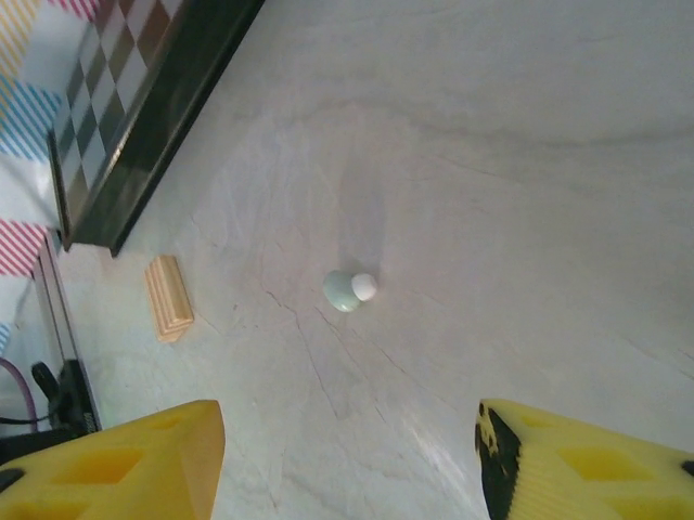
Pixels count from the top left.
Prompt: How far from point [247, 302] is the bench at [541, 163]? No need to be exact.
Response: 0.18 m

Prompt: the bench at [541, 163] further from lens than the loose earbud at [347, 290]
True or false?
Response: false

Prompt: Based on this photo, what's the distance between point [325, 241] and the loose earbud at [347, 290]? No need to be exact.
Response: 0.04 m

